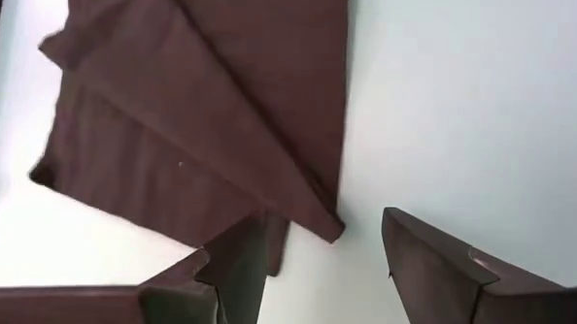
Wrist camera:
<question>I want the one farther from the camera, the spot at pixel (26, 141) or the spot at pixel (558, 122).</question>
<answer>The spot at pixel (26, 141), by depth.</answer>
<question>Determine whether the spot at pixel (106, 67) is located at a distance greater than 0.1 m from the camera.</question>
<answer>Yes</answer>
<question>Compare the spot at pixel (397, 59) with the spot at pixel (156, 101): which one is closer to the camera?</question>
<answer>The spot at pixel (397, 59) is nearer the lens.</answer>
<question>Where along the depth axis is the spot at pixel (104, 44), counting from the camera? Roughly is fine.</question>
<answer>It's 0.24 m away.</answer>
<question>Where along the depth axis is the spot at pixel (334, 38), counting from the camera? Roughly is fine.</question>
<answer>The depth is 0.15 m.</answer>
